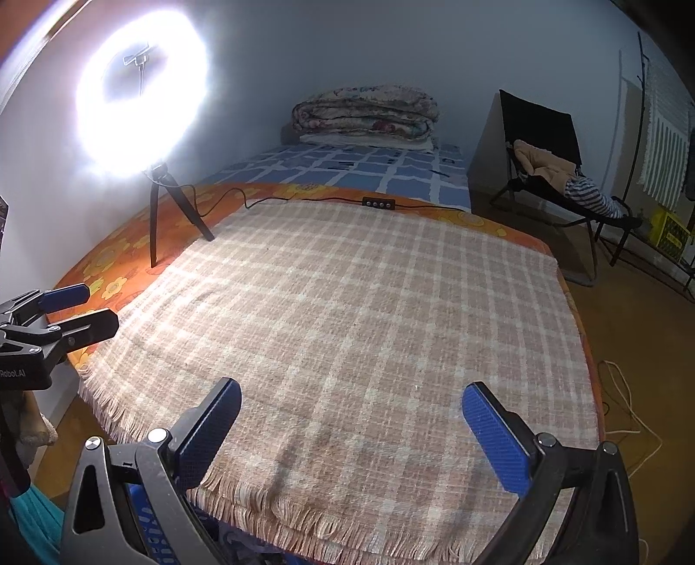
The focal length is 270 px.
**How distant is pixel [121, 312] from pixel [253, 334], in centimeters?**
24.1 cm

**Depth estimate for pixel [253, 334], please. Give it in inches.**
11.2 in

